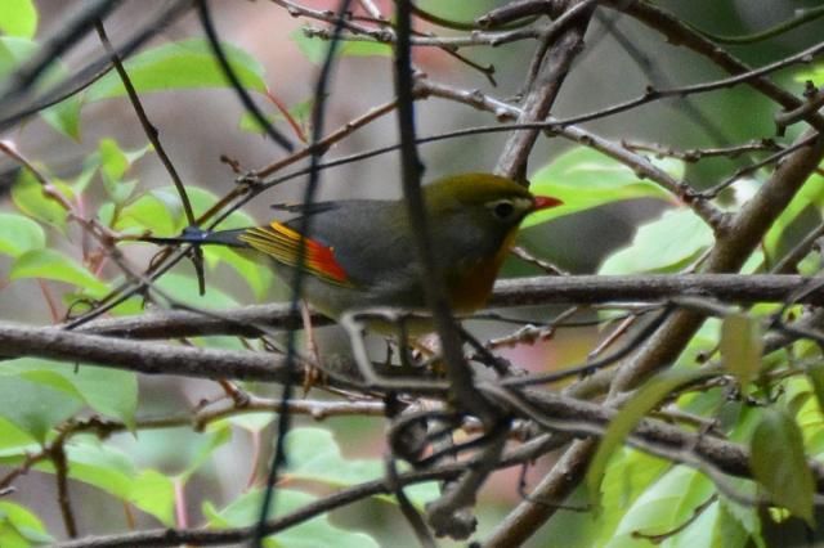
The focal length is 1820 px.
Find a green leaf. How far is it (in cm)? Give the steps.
Pixel: (179, 70)
Edges: (89, 86), (258, 62)
Span in the image = √((258 - 89)² + (86 - 62)²) = 171 px
Real span ≈ 5.3 cm
Depth = focal length · real span / span in the image = 1820 · 5.3 / 171 = 56.4 cm
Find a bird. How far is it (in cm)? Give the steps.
Pixel: (388, 250)
Edges: (140, 238), (561, 203)
Span in the image = √((561 - 140)² + (238 - 203)²) = 422 px
Real span ≈ 14.7 cm
Depth = focal length · real span / span in the image = 1820 · 14.7 / 422 = 63.4 cm
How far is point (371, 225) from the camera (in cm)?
66.1
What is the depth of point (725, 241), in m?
0.574
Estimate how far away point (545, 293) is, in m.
0.533
